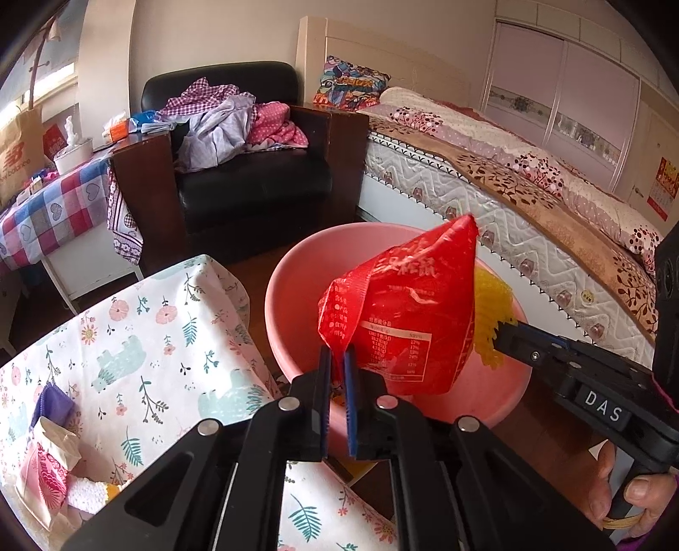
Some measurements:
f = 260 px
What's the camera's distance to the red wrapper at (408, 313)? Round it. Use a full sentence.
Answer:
The distance from the camera to the red wrapper at (408, 313) is 11 cm.
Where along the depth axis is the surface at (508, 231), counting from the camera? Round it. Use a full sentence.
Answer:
The surface at (508, 231) lies at roughly 64 cm from the camera.
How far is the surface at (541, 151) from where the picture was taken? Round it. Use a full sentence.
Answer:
The surface at (541, 151) lies at roughly 70 cm from the camera.
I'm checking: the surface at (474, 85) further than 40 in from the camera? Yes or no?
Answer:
Yes
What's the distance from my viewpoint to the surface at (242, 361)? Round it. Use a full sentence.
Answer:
Seen from the camera, the surface at (242, 361) lies at a depth of 18 cm.
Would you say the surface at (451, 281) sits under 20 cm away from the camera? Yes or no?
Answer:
Yes
